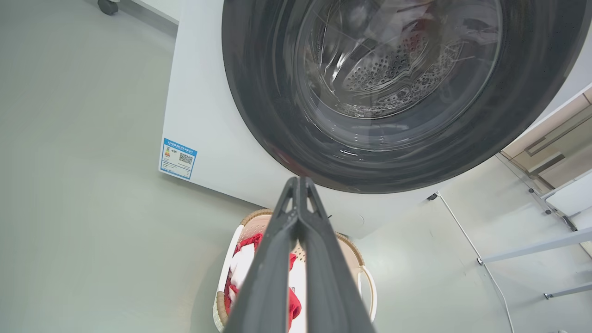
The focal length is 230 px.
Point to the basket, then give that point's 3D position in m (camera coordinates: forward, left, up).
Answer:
(357, 265), at (0.510, -0.138, -0.203)

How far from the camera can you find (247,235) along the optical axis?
476mm

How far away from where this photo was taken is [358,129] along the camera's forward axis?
0.436m

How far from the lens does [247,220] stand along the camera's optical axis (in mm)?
449

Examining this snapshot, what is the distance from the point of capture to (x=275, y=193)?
568 millimetres

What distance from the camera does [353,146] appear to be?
17.26 inches
